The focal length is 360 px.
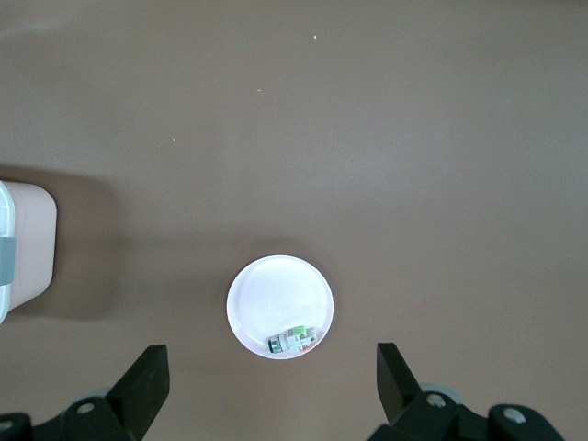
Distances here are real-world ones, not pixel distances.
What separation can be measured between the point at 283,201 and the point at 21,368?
56.0 centimetres

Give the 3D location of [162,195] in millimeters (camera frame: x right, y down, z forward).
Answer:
(-231, -46, 613)

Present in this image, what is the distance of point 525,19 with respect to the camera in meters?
0.592

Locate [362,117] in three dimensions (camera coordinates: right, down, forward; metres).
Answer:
(0.113, -0.178, 0.604)

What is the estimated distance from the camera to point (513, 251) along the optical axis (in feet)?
2.043

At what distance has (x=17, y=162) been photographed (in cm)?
60.7

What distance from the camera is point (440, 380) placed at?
641 millimetres

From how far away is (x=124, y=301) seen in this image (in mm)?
627

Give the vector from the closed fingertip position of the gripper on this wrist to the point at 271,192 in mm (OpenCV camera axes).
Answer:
(-31, -110, 450)

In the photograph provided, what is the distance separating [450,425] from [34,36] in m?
0.782

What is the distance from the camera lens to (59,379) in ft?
2.089

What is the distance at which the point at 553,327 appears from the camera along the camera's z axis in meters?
0.633

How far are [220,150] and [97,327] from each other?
38.4cm

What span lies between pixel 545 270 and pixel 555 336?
124 millimetres

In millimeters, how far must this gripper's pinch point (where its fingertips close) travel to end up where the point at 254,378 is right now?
528

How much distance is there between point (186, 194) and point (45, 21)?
36.9cm

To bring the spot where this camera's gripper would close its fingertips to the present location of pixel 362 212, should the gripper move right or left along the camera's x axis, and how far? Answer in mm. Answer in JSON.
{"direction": "right", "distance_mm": 126}

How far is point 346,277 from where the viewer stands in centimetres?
62.5

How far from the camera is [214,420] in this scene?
645mm

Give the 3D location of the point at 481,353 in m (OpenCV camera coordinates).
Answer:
(0.336, 0.237, 0.637)

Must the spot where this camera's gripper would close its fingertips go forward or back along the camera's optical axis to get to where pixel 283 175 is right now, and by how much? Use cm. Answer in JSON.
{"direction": "forward", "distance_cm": 44.7}

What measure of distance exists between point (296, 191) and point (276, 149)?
0.080m

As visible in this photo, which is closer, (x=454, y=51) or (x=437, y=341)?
(x=454, y=51)
